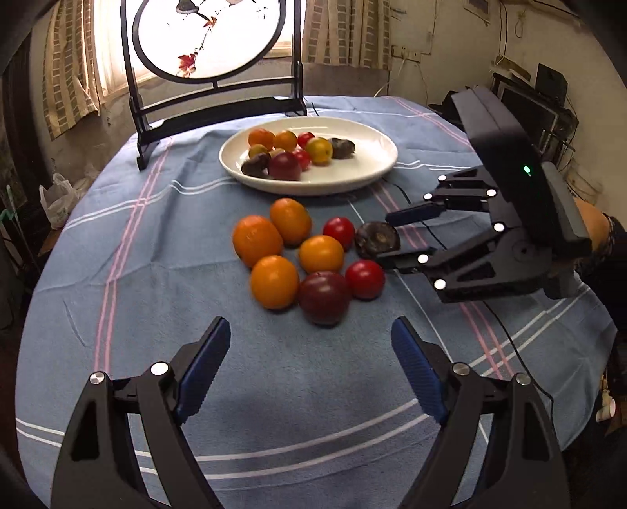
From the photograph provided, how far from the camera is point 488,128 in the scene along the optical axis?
0.231 ft

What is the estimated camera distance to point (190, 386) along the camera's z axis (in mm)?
69

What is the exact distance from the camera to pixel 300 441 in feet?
0.382

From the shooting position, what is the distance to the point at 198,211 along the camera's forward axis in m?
0.259

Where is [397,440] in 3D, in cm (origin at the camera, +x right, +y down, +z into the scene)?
(5.6, 11.7, 11.3)

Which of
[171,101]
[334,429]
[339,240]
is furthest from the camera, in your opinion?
[171,101]

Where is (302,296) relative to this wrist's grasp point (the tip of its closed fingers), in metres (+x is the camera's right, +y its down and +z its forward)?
(-0.005, -0.008, 0.031)

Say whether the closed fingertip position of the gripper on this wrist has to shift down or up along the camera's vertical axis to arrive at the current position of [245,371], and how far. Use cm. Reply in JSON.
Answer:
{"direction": "down", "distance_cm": 4.3}

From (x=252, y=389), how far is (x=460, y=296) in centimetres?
14.7

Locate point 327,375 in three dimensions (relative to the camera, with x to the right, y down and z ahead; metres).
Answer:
(0.012, 0.079, 0.148)

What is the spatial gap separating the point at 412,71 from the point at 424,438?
1515 mm

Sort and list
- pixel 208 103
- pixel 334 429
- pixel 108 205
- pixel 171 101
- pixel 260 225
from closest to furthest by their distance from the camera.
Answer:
pixel 334 429 → pixel 260 225 → pixel 108 205 → pixel 171 101 → pixel 208 103

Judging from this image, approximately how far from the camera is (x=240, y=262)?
0.210 metres

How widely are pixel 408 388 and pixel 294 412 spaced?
78 mm

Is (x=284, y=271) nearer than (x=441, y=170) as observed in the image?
Yes

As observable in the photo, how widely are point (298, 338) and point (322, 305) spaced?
0.034 m

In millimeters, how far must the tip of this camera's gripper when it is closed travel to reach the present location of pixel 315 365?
45

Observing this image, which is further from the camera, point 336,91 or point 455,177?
point 336,91

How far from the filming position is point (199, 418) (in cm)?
12.1

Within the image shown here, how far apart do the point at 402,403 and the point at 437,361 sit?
80mm

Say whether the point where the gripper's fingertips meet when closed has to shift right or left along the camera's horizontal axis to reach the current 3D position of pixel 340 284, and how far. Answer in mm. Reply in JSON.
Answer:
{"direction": "right", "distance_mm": 20}

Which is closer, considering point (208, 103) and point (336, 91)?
point (208, 103)

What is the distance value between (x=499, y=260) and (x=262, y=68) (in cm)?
119.5

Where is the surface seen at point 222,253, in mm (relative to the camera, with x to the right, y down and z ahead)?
(-82, -3, 216)

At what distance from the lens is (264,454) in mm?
109

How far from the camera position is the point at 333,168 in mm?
315

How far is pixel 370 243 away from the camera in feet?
0.680
